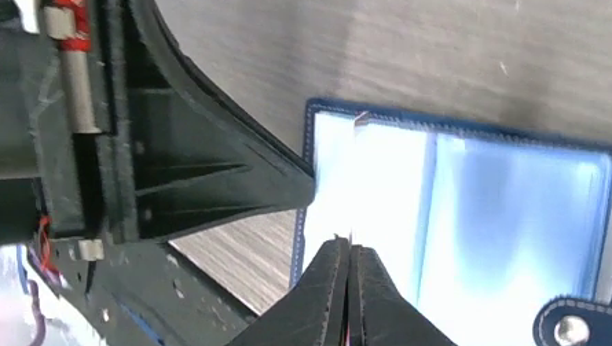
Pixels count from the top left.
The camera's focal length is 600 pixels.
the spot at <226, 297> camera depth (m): 0.341
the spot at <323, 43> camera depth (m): 0.269
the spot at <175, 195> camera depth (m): 0.243
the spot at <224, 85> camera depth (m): 0.325
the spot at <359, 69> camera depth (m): 0.255
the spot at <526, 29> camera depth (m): 0.199
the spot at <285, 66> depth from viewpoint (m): 0.289
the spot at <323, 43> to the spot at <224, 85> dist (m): 0.077
